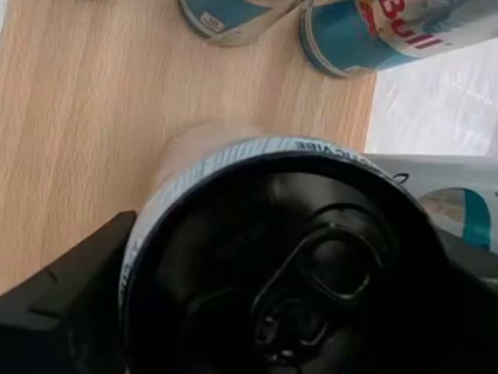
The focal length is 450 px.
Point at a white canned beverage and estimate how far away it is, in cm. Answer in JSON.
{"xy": [283, 241], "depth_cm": 7.3}
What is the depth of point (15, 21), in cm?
20.5
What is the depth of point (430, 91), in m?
0.318
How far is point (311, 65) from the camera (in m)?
0.242
